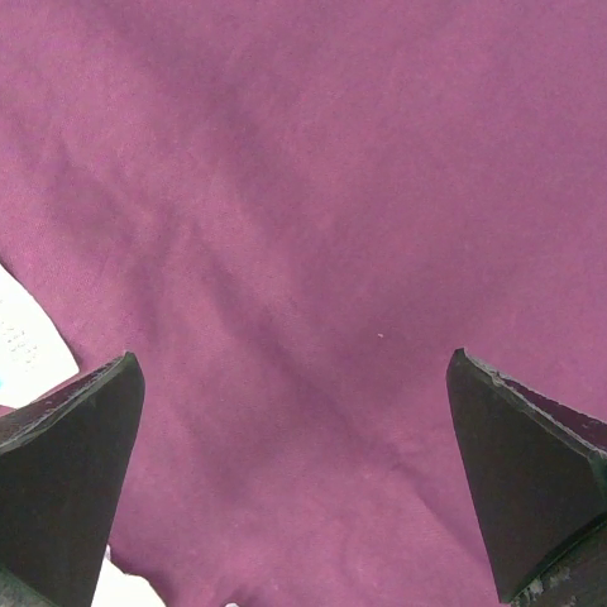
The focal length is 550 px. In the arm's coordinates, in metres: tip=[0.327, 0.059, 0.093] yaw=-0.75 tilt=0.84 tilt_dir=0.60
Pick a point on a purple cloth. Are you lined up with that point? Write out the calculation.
Purple cloth: at (296, 192)
Spot straight below the gripper: (249, 331)
Offset right in the image ≈ 0.020 m
Offset up in the image ≈ 0.058 m
Image right, in the arm's axes = (cos(yaw), sin(yaw)) = (cos(-0.75), sin(-0.75)) = (0.732, -0.682)
Image up, in the arm's axes = (-sin(yaw), cos(yaw)) = (0.682, 0.732)
Move = offset right · image right + offset up · image up = 0.020 · (0.732, -0.682) + 0.058 · (0.682, 0.732) = (0.054, 0.029) m
New position = tip + move = (0.327, 0.059) + (0.054, 0.029) = (0.381, 0.088) m
Length of the move = √(0.054² + 0.029²) = 0.061 m
Lined up (within 0.02 m)? 0.061 ≥ 0.02, so no
